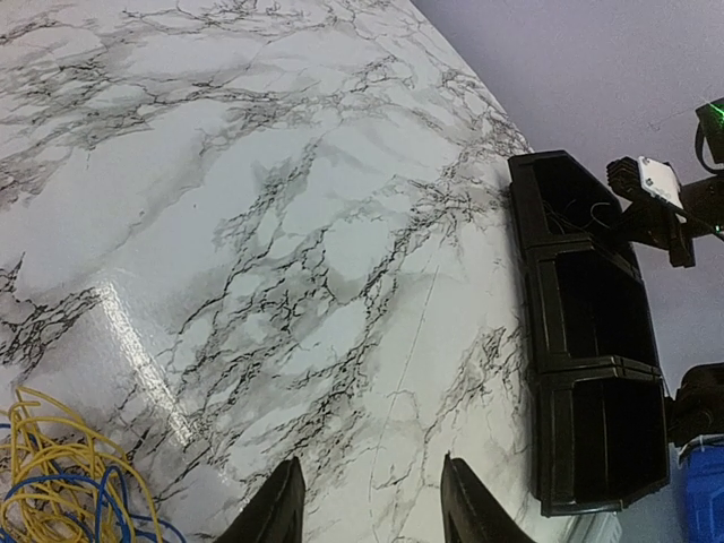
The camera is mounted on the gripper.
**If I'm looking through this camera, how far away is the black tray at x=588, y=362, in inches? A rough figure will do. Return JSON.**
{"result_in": 11}

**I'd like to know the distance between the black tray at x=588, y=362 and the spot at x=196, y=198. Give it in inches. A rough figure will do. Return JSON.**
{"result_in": 13}

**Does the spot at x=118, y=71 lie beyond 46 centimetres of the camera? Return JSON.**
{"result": false}

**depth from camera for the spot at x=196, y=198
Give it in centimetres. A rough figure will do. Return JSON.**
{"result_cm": 22}

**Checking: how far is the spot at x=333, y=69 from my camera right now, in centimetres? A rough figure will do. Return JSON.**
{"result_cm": 34}

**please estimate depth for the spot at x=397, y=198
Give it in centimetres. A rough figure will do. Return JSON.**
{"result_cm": 31}

